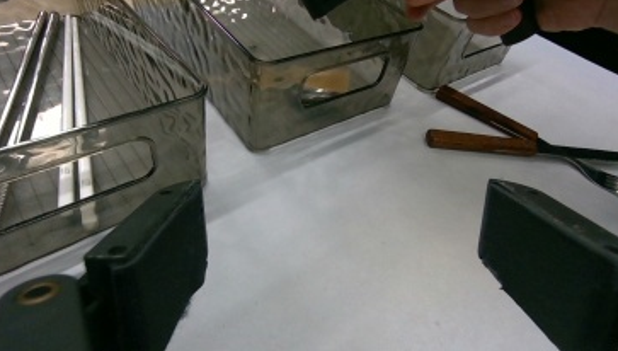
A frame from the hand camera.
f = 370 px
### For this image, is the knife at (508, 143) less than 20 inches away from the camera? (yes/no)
yes

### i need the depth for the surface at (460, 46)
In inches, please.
13.4

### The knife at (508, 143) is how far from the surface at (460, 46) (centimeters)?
10.2

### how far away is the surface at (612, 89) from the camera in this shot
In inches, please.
17.2

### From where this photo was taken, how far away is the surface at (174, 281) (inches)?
3.1

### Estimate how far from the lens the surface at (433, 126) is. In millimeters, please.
330

